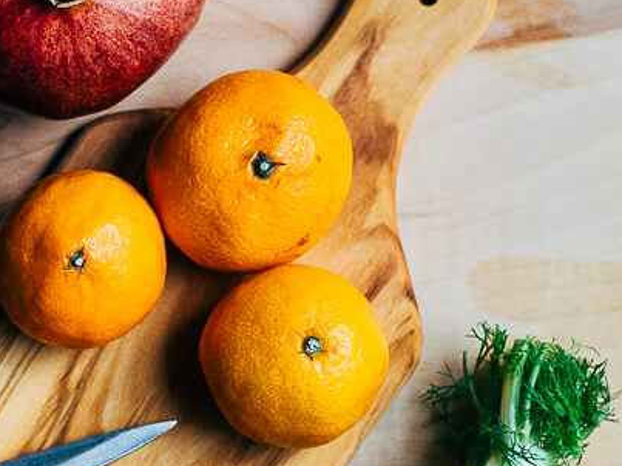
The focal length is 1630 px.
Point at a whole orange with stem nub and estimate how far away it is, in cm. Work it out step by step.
Position in the image: (250, 172)
Endpoints: (170, 236), (331, 105)
Size in the image = √((331 - 170)² + (236 - 105)²) = 208 px
Real size ≈ 6.7 cm
Distance from the camera = focal length × real size / size in the image = 1630 × 6.7 / 208 = 52.5 cm
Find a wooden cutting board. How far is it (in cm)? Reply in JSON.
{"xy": [127, 391], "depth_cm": 57.5}
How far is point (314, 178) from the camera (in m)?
0.52
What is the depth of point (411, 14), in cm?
58.2
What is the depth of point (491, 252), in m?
0.59
